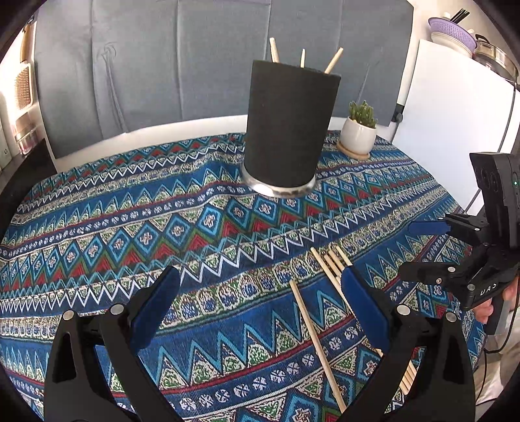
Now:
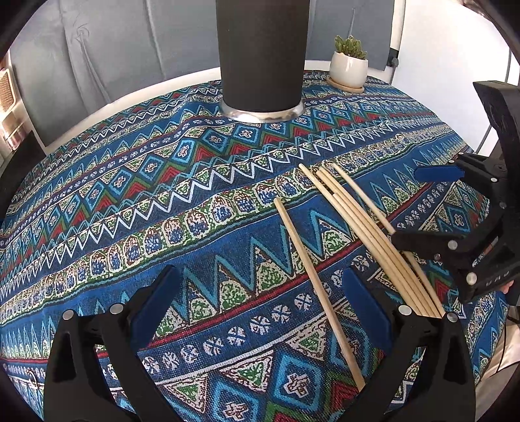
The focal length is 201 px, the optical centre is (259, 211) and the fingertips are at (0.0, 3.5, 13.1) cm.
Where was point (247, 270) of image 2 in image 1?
[270, 337]
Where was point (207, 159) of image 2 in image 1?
[233, 236]
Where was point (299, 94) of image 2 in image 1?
[314, 170]
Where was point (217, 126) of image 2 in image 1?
[239, 196]
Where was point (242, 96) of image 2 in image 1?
[265, 170]
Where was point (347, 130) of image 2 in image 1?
[352, 209]
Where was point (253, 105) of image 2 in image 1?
[273, 180]
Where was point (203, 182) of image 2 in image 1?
[231, 259]
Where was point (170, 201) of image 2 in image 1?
[200, 271]
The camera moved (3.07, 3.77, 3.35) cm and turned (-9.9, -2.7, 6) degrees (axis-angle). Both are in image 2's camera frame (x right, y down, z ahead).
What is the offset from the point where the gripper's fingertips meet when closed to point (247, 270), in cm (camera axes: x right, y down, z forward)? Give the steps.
Match in image 1: (270, 337)
Lens distortion: too large to triangulate
Estimated depth ≈ 11.8 cm
Right of the camera = (x − centre x) × depth ÷ focal length = (247 − 259) × 11.8 ÷ 201 = -0.7 cm
Down from the camera = (y − centre y) × depth ÷ focal length = (270 − 211) × 11.8 ÷ 201 = 3.5 cm
From the fingertips = (right, down, depth) − fingertips = (-0.7, 3.5, 11.8) − (0.0, 3.5, 13.1) = (-0.7, 0.0, -1.3) cm
Is that point where the fingertips would close? yes
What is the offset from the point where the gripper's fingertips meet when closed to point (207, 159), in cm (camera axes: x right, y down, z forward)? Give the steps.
Match in image 1: (233, 236)
Lens distortion: too large to triangulate
Estimated depth ≈ 16.9 cm
Right of the camera ≈ -4.6 cm
Down from the camera ≈ -4.6 cm
From the fingertips = (right, down, depth) − fingertips = (-4.6, -4.6, 16.9) − (0.0, 3.5, 13.1) = (-4.6, -8.1, 3.8) cm
Is that point where the fingertips would close? no
